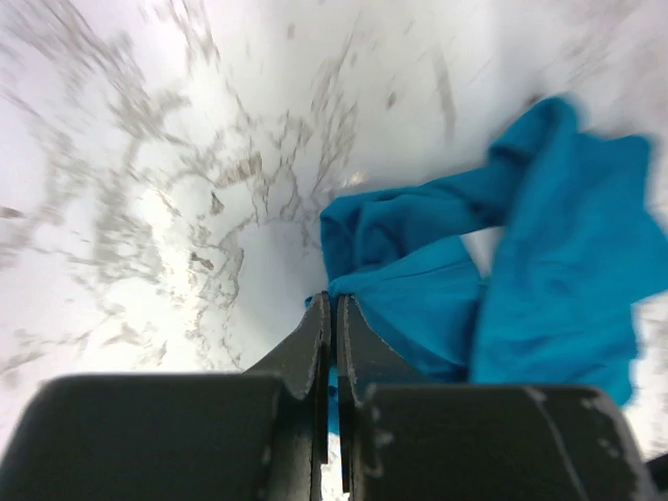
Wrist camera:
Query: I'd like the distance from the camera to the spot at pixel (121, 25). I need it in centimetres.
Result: The spot at pixel (121, 25) is at a depth of 17.8 centimetres.
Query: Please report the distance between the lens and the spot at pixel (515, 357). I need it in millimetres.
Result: From the lens, the spot at pixel (515, 357) is about 217 millimetres away.
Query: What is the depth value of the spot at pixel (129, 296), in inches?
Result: Along the camera's viewing axis, the spot at pixel (129, 296) is 8.2 inches out.
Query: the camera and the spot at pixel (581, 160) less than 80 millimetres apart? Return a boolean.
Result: False
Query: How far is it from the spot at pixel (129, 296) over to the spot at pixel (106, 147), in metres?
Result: A straight line from the spot at pixel (129, 296) to the spot at pixel (106, 147) would be 0.074 metres long.
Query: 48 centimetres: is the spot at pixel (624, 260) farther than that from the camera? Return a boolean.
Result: False
